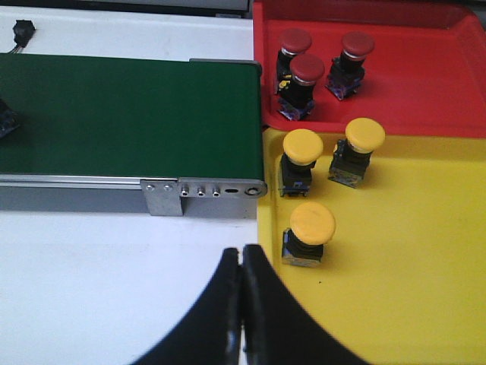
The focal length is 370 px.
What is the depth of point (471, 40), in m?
0.529
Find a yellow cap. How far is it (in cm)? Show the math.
Location: (313, 222)
Edge pixels: (290, 223), (335, 223)
Size in pixels = 335 - 290 = 45 px
True size ~ 3.7 cm
Depth = focal length * true size / size in pixels = 370 * 3.7 / 45 = 30.4 cm
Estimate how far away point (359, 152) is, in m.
0.362
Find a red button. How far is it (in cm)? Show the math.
Location: (296, 41)
Edge pixels: (279, 40), (311, 40)
Size in pixels = 311 - 279 = 32 px
True size ~ 3.6 cm
Depth = focal length * true size / size in pixels = 370 * 3.6 / 32 = 41.6 cm
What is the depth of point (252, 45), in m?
0.534
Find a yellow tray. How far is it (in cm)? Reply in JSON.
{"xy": [397, 287], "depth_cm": 35.6}
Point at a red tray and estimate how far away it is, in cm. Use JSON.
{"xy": [422, 87], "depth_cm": 50.1}
